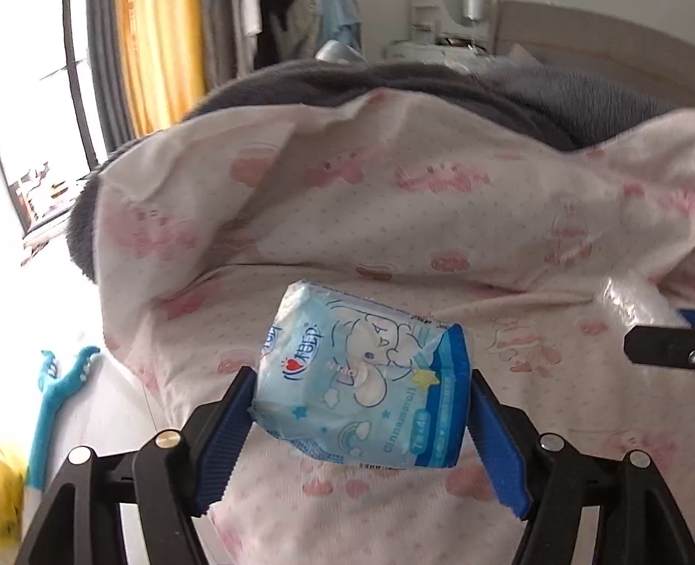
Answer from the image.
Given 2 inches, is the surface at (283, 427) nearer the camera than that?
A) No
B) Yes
A)
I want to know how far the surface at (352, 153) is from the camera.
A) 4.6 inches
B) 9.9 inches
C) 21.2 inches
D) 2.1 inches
B)
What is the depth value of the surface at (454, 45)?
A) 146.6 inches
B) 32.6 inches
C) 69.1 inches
C)
